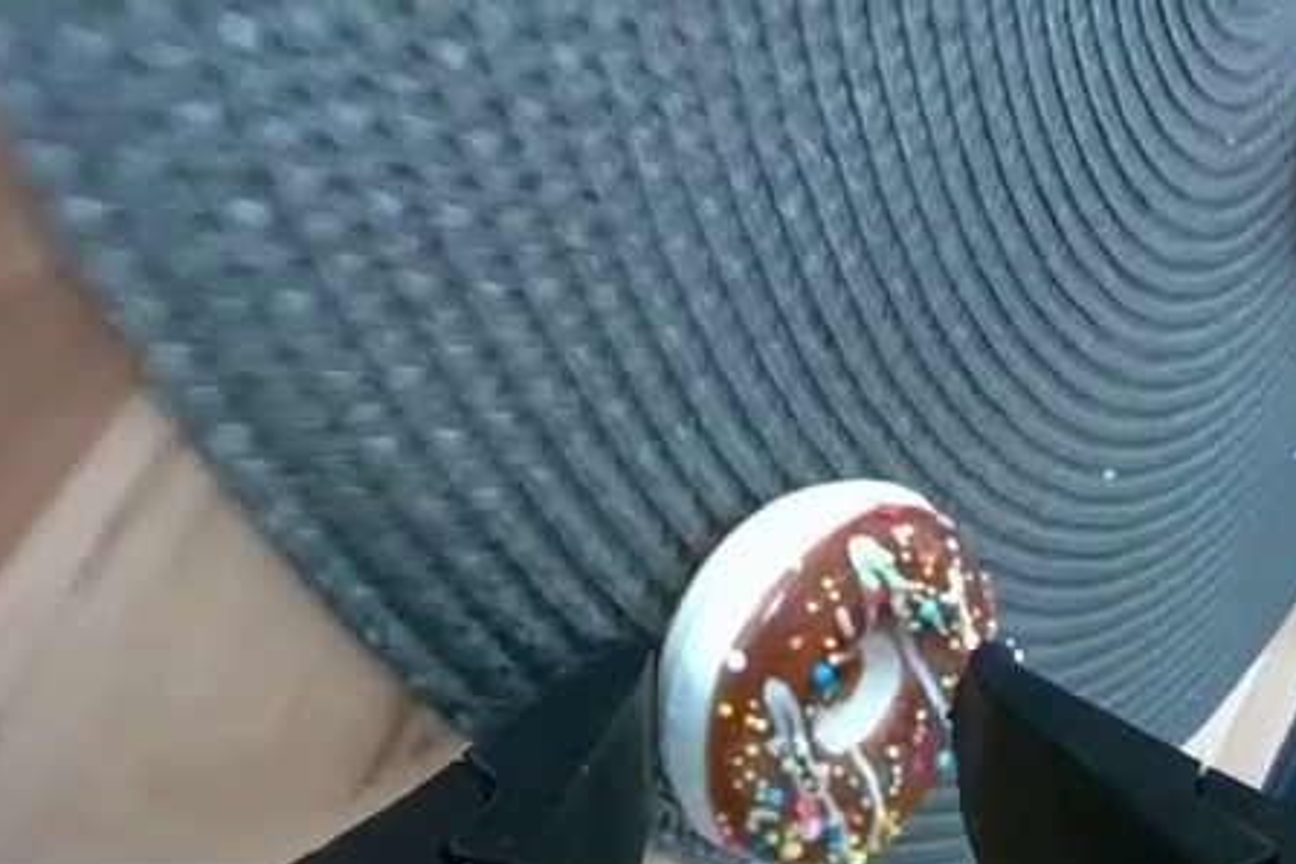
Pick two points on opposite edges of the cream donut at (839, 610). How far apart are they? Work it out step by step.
True size ≈ 4.7 cm
Edge pixels: (749, 860), (886, 484)
Apparent size = √((886 - 749)² + (860 - 484)²) = 400 px
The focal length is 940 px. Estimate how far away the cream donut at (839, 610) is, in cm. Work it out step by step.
Distance from the camera = focal length × true size / apparent size = 940 × 4.7 / 400 = 11.0 cm
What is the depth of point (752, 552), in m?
0.107
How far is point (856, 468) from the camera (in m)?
0.127
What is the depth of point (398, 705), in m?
0.094
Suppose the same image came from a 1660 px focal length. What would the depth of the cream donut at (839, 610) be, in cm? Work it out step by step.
Distance from the camera = focal length × true size / apparent size = 1660 × 4.7 / 400 = 19.5 cm
